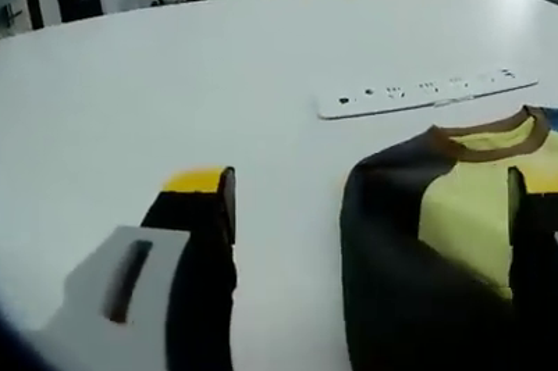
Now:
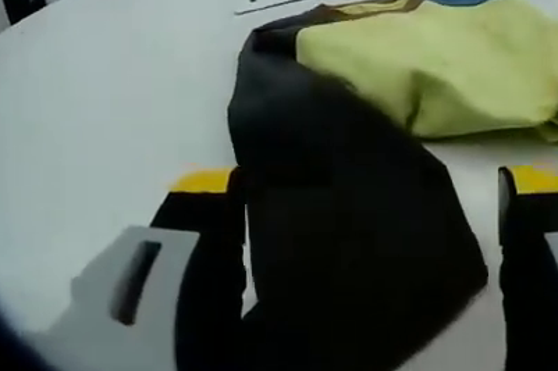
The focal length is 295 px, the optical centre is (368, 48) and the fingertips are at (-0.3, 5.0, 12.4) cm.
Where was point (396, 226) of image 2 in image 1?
out of view
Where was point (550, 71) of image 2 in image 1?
out of view
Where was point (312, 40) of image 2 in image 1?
[441, 207]
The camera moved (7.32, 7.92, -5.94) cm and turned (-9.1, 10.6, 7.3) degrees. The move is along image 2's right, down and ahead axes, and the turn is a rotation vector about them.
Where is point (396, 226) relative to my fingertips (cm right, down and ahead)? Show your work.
In image 1: out of view, so can't triangulate
Depth by eye ≈ 12.0 cm
Right of the camera ≈ 1.3 cm
Down from the camera ≈ 8.4 cm
From the fingertips = (right, down, depth) − fingertips = (1.3, 8.4, 12.0) − (-0.3, 5.0, 12.4) = (1.6, 3.4, -0.4) cm
Between the fingers? no
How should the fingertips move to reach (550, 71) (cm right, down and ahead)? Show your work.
In image 1: out of view, so can't triangulate
Depth by eye ≈ 16.6 cm
Right of the camera ≈ 11.9 cm
Down from the camera ≈ 1.5 cm
From the fingertips = (right, down, depth) − fingertips = (11.9, 1.5, 16.6) − (-0.3, 5.0, 12.4) = (12.2, -3.5, 4.2) cm
Between the fingers? no
